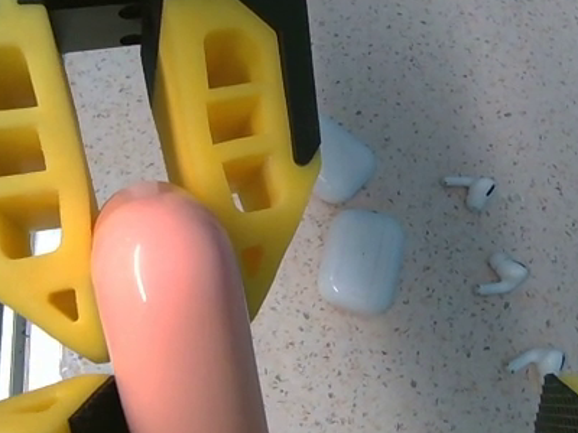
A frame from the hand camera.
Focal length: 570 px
Is the surface at 351,165 further back in the scene than the surface at 292,114?
Answer:
Yes.
closest to cam between the surface at 402,198 and the surface at 46,123? Reply in plain English.
Answer:
The surface at 46,123 is in front.
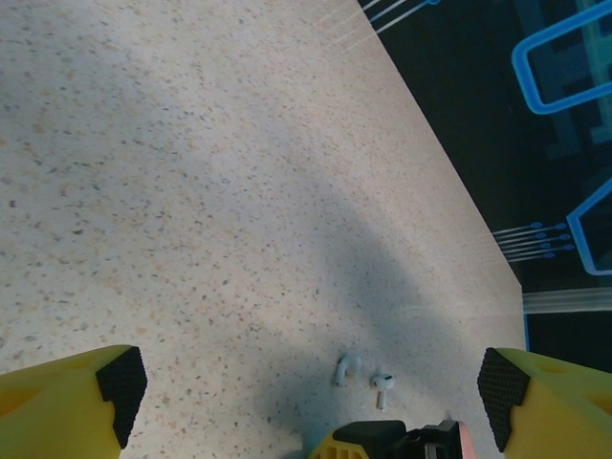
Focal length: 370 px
Is the surface at 58,76 further back in the scene than the surface at 372,23?
Answer:
No.
closest to cam between the surface at 90,137 and the surface at 484,187? Reply in plain English.
Answer:
The surface at 90,137 is in front.
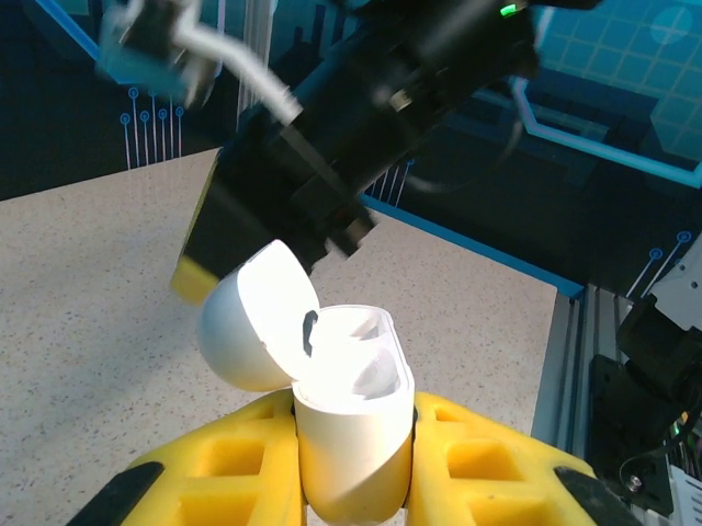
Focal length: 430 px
Is the surface at 648,346 further back in the scene than the surface at 373,369?
Answer:
Yes.
closest to cam between the surface at 698,261 and the surface at 500,35? Reply in plain English.
Answer:
The surface at 500,35 is in front.
